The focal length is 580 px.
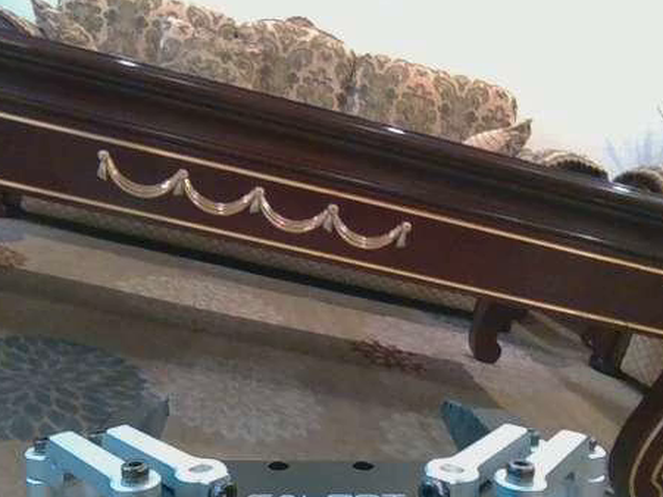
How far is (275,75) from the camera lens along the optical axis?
8.290ft

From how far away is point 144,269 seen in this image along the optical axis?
1734mm

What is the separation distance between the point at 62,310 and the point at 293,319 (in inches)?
25.06

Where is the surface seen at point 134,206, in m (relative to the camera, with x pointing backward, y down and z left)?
(-0.811, -0.060, 0.284)

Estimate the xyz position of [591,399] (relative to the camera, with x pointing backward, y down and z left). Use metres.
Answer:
(-1.618, 0.414, -0.708)

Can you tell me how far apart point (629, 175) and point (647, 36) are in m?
1.44

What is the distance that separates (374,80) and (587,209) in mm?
1850

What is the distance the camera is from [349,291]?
213.1 cm

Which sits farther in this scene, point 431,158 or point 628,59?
point 628,59

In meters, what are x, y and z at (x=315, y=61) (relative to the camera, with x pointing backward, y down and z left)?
(-2.570, -0.820, 0.076)

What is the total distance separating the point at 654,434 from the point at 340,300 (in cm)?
113.4

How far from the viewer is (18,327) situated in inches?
42.11

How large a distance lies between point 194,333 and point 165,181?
0.58 metres

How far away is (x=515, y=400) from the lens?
142.8 centimetres

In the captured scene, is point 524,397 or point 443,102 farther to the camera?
point 443,102

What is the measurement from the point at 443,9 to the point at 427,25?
0.10 meters

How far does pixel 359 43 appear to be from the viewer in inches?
112.50

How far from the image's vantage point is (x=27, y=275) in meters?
1.38

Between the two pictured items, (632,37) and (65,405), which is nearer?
(65,405)

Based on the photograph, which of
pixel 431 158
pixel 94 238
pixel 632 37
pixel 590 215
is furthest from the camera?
pixel 632 37

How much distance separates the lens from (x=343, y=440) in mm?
979

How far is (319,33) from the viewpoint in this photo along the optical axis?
261.6cm

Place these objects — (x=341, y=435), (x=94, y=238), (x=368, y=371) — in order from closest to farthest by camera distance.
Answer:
1. (x=341, y=435)
2. (x=368, y=371)
3. (x=94, y=238)
